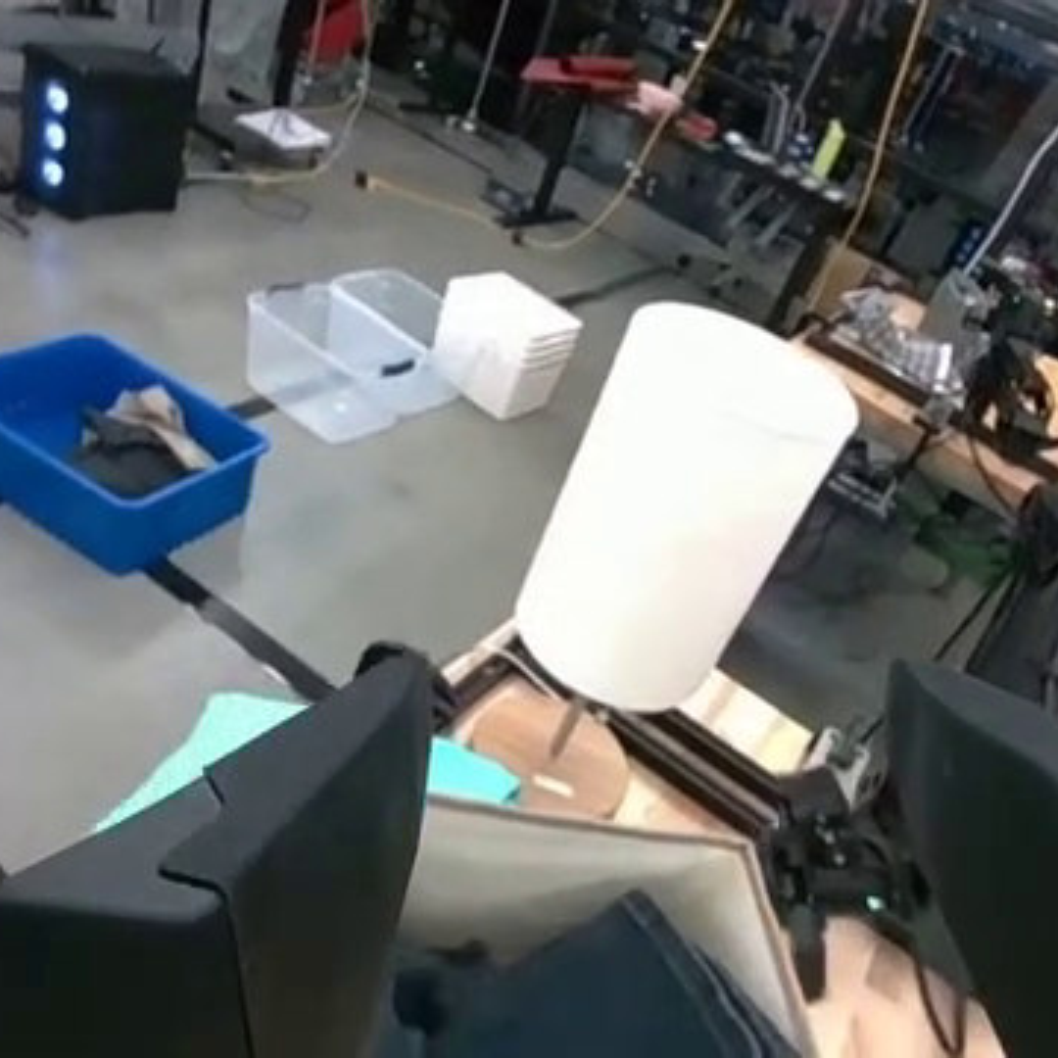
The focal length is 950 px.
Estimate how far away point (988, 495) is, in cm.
192.6
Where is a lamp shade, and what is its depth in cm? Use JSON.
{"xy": [721, 427], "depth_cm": 56.4}
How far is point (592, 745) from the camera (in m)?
0.840
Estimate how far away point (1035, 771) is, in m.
0.076
